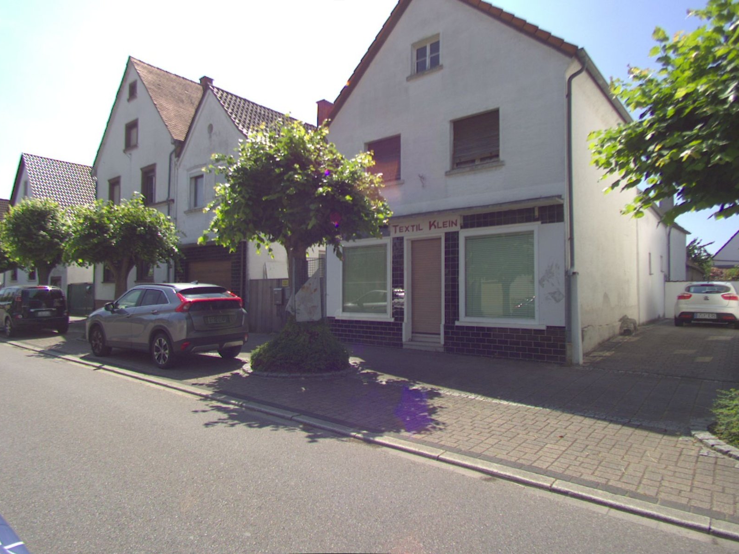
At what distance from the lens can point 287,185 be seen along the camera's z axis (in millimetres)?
7652

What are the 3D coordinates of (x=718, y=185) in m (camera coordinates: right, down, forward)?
(3.63, -0.93, 5.04)

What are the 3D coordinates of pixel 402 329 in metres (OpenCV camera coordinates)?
(0.81, 1.26, 11.35)

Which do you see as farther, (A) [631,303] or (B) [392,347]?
(A) [631,303]

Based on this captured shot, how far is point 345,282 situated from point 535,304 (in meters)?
5.11

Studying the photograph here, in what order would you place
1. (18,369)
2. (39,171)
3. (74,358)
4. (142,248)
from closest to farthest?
(18,369)
(74,358)
(142,248)
(39,171)

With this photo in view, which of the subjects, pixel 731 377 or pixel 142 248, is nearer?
pixel 731 377

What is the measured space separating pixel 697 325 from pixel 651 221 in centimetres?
387

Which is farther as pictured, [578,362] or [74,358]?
[74,358]

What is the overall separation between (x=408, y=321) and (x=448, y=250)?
1.97m

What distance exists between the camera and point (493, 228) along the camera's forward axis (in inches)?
398

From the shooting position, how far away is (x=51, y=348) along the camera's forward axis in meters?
11.8

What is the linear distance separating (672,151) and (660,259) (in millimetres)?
16309

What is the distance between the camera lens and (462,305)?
10.5 metres

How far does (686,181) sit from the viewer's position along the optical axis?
5.88 meters

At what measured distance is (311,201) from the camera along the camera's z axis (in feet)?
24.5

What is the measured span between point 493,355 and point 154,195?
15.8 metres

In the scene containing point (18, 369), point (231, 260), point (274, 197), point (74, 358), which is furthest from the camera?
point (231, 260)

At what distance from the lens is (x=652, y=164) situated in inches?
212

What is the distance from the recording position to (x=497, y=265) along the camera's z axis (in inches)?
397

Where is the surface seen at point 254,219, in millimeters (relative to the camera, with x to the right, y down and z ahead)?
(-2200, -1059, 8654)

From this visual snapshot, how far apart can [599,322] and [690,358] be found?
179 centimetres

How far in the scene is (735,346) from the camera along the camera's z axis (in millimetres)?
10187
